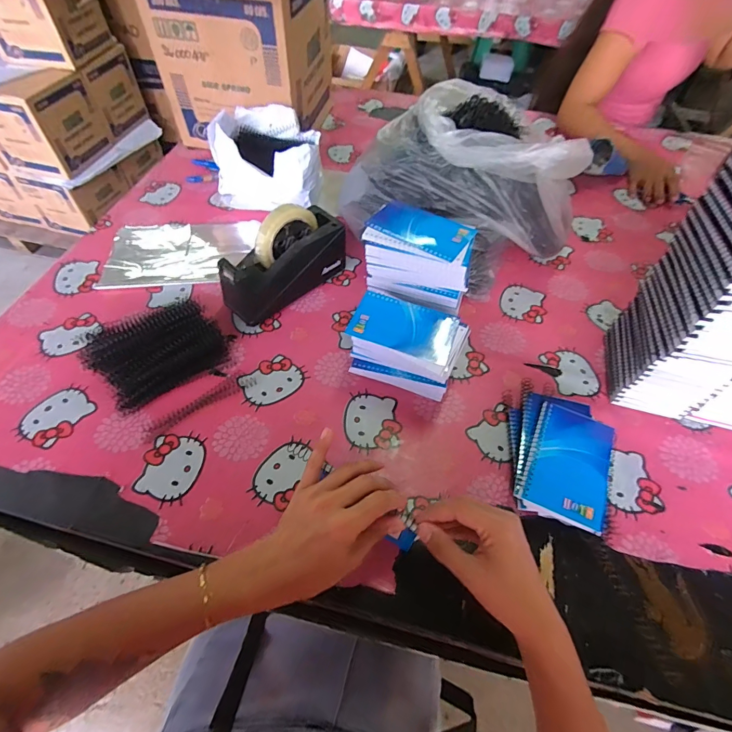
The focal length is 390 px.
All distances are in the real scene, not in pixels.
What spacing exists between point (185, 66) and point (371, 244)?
64.7cm

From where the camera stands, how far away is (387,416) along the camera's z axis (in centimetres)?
53.0

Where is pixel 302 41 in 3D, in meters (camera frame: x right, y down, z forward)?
(-0.130, -0.656, 0.790)

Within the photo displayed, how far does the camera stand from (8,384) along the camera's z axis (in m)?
0.54

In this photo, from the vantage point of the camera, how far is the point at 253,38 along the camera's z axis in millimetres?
726

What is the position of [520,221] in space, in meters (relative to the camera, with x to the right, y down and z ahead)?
(0.248, -0.234, 0.633)

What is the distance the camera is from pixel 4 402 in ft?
1.71

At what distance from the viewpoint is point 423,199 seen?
58.9cm

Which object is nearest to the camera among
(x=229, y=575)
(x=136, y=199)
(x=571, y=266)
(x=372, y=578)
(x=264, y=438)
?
(x=229, y=575)

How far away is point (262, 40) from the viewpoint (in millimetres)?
724

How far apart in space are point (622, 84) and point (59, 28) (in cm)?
209.9

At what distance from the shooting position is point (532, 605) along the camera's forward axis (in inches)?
12.58

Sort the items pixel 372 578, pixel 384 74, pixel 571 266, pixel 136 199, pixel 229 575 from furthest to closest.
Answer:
pixel 384 74 > pixel 136 199 > pixel 571 266 > pixel 372 578 > pixel 229 575

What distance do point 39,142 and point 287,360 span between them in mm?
1897

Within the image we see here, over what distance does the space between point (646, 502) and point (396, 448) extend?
0.31 metres

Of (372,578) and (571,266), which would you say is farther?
(571,266)

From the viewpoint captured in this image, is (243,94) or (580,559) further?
(243,94)

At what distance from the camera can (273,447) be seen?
0.50 meters

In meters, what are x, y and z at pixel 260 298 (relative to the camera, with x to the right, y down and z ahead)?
(-0.158, -0.101, 0.582)

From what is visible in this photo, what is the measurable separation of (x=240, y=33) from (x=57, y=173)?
63.97 inches

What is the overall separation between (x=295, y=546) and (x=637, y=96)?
1340 millimetres

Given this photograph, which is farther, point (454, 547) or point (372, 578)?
point (372, 578)

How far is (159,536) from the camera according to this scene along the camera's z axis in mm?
432
